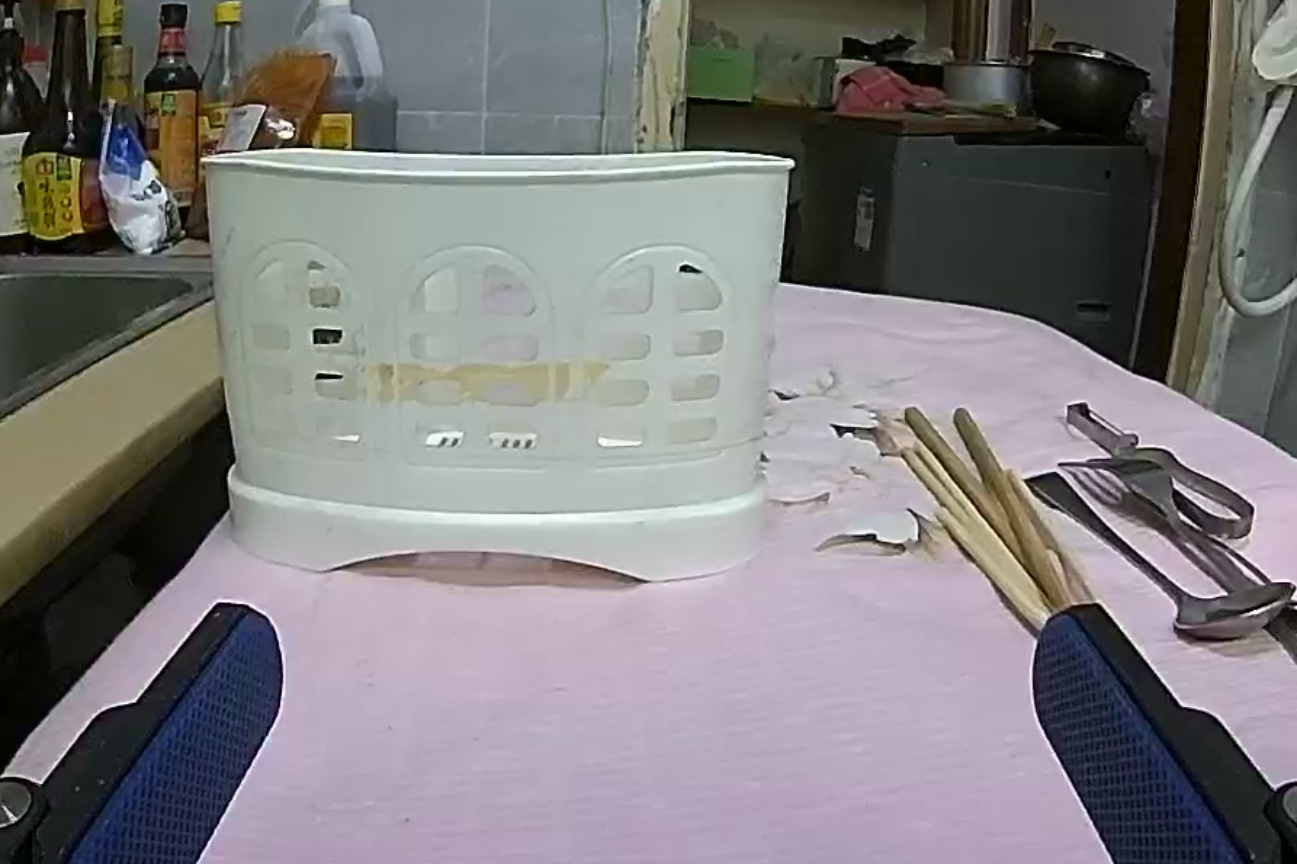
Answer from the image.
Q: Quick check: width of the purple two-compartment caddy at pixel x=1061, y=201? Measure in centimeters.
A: no purple two-compartment caddy visible
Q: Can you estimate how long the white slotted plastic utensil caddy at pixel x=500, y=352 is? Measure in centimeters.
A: 17.6
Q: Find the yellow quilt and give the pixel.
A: can't see any yellow quilt
